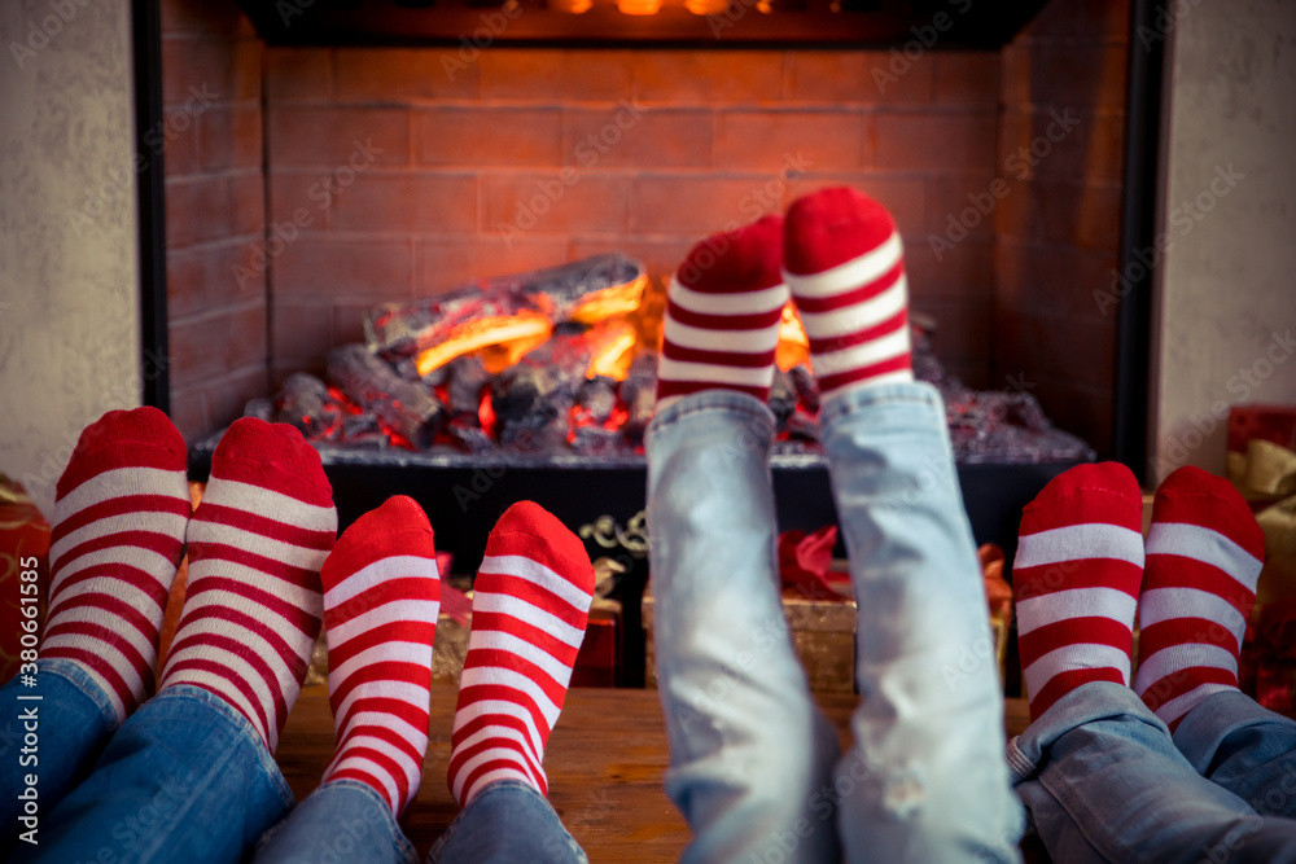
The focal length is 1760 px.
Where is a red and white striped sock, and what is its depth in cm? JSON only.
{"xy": [255, 573], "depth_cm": 127.2}
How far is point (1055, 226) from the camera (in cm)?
166.8
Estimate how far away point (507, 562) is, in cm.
129.0
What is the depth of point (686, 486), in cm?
103.9
